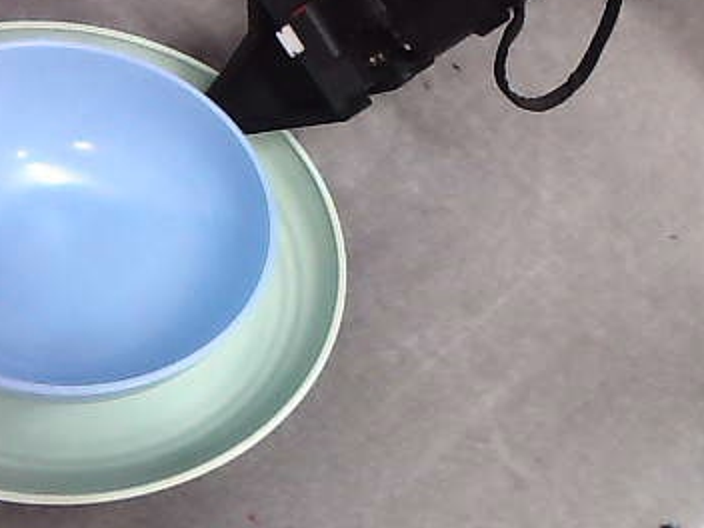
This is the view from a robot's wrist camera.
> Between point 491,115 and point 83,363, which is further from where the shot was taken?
point 491,115
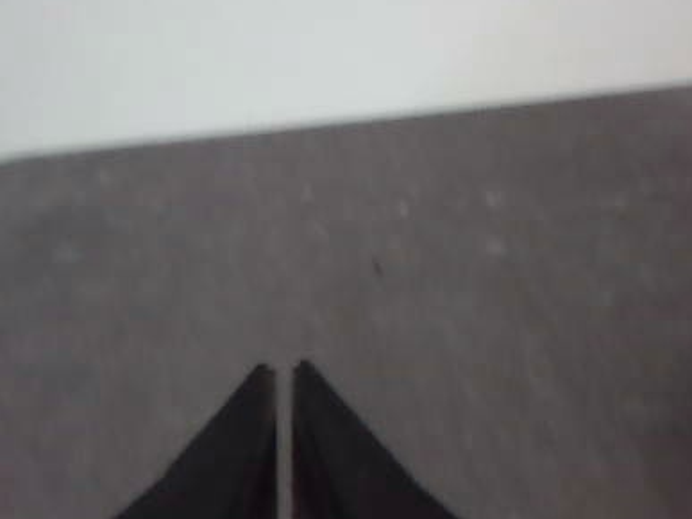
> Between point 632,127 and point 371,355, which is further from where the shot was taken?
point 632,127
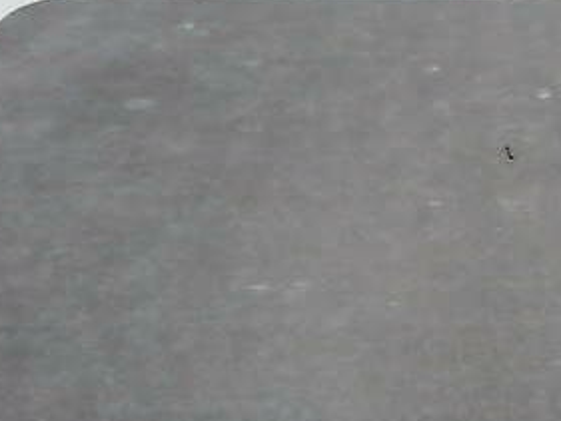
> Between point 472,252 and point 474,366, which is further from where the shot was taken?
point 472,252
